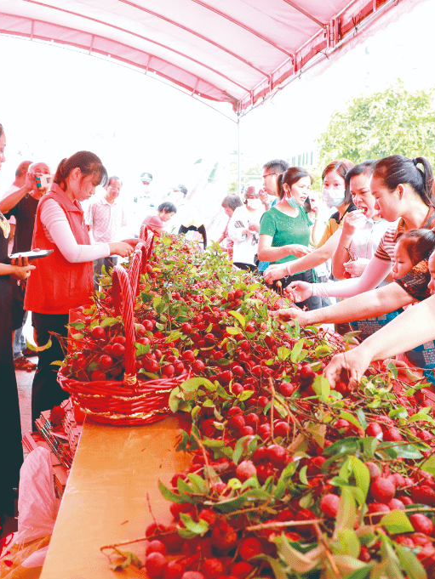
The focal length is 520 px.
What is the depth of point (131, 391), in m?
1.10
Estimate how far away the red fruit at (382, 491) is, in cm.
57.4
